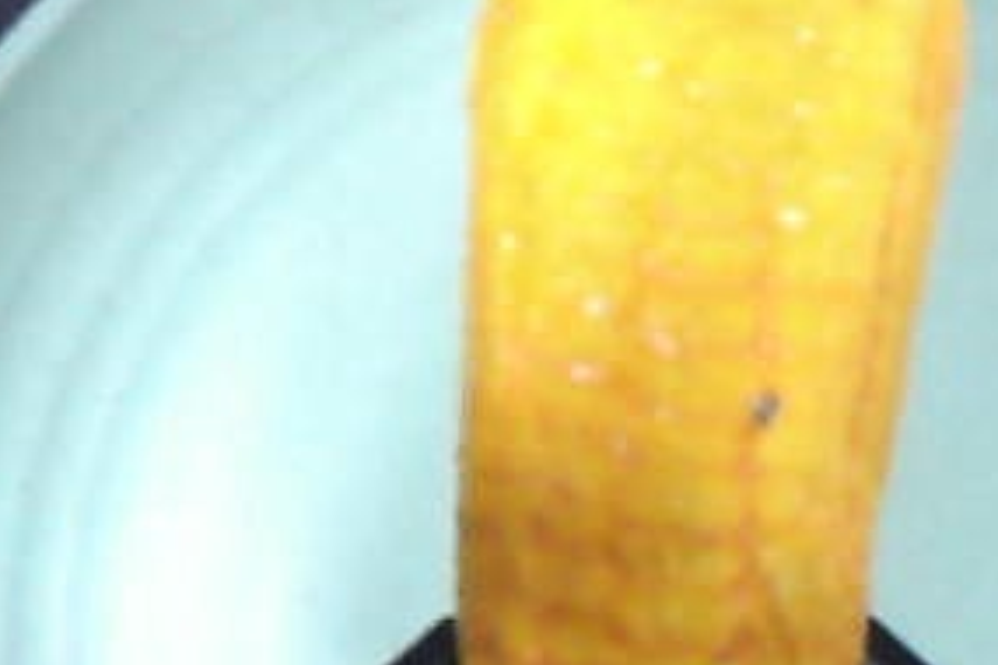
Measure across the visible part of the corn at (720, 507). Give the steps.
Real span ≈ 2.9 cm
Opposite edges: (459, 496), (876, 514)
Apparent span = √((876 − 459)² + (514 − 496)²) = 417 px
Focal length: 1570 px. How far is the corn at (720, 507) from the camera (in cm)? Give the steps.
Depth = focal length × real span / apparent span = 1570 × 2.9 / 417 = 10.9 cm
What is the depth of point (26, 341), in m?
0.179
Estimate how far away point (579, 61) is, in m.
0.102
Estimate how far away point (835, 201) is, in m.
0.102
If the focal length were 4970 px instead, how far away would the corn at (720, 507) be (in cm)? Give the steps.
Depth = focal length × real span / apparent span = 4970 × 2.9 / 417 = 34.6 cm
